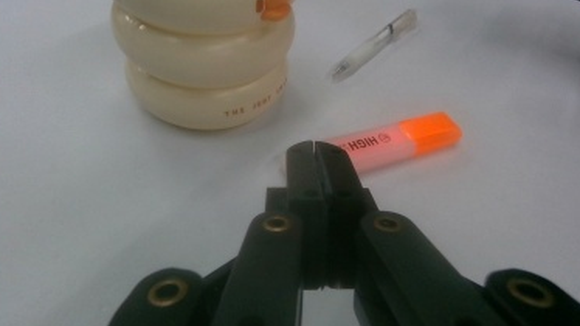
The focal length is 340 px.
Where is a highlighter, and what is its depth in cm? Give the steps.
Position in the image: (377, 146)
Opposite edges: (389, 125), (398, 160)
Size in pixels = √((398 - 389)² + (160 - 125)²) = 36 px
Physical size ≈ 2.2 cm
Depth = focal length · physical size / size in pixels = 340 · 2.2 / 36 = 20.8 cm
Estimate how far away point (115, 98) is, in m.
0.218
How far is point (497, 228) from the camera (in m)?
0.187
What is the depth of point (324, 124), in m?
0.224
